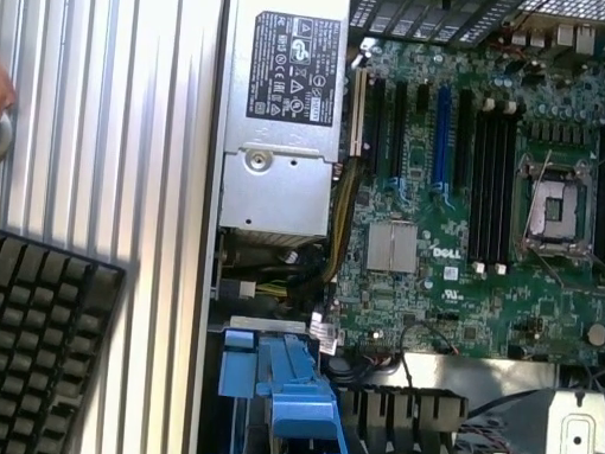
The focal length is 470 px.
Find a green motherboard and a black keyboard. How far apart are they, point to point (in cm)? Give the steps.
Green motherboard: pixel (564, 309), depth: about 43.0 cm
Black keyboard: pixel (23, 341), depth: about 38.2 cm
Offset in the image plane: about 47.8 cm
Depth offset = 43.0 - 38.2 = 4.8 cm
Straight-line distance = sqrt(offset in the image plane^2 + depth offset^2) = sqrt(47.8^2 + 4.8^2) = 48.0 cm
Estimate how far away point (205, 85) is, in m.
0.438
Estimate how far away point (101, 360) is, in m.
0.421
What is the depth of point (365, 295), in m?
0.415
